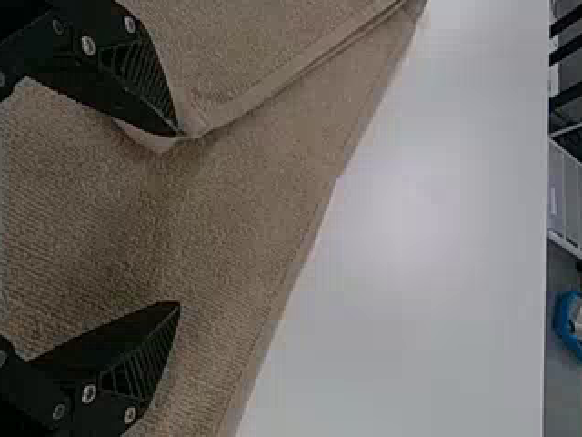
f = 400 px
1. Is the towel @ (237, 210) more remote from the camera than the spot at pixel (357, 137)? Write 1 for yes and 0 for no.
0
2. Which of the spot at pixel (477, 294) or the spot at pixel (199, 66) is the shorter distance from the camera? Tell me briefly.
Going with the spot at pixel (199, 66).
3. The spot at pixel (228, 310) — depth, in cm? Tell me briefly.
Depth: 21.3 cm.
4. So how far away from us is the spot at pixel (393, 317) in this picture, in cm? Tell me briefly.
That's 26.3 cm.
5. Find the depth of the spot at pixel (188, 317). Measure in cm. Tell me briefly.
It's roughly 20.3 cm from the lens.
